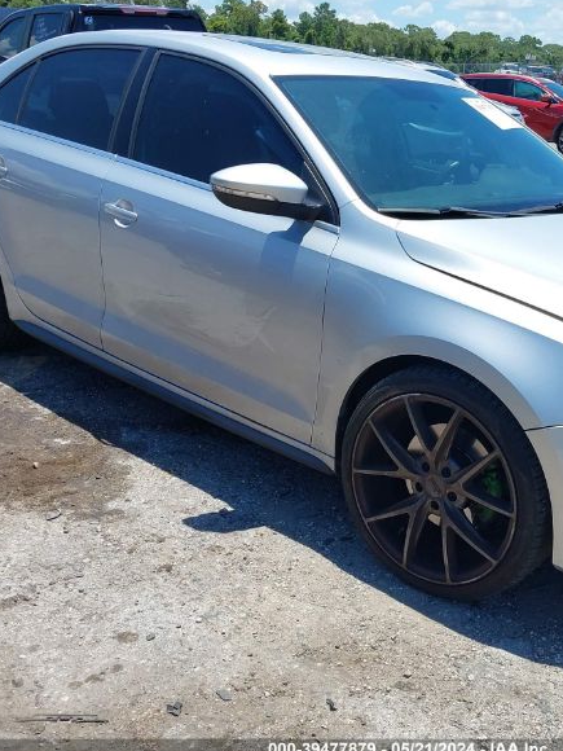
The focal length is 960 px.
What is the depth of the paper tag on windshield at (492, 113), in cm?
438.3
